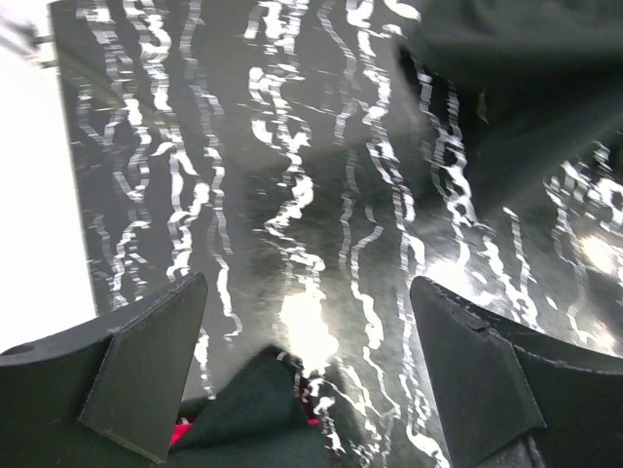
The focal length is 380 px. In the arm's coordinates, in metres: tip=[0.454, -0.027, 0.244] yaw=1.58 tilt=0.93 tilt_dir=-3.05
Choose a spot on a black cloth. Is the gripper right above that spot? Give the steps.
Black cloth: at (254, 426)
Where the gripper would land: (334, 270)
Error right in the picture ≈ -0.064 m
Error up in the picture ≈ -0.132 m
Picture right, in the arm's axes = (cos(yaw), sin(yaw)) = (cos(1.58), sin(1.58)) = (-0.009, 1.000)
Picture up, in the arm's axes = (-sin(yaw), cos(yaw)) = (-1.000, -0.009)
Move = error right * picture right + error up * picture up = -0.064 * (-0.009, 1.000) + (-0.132) * (-1.000, -0.009) = (0.133, -0.063) m
Goal = tip + move = (0.454, -0.027) + (0.133, -0.063) = (0.587, -0.090) m
Distance to move = sqrt(0.133^2 + (-0.063)^2) = 0.147 m
Lined up (within 0.02 m)? 0.147 >= 0.02, so no
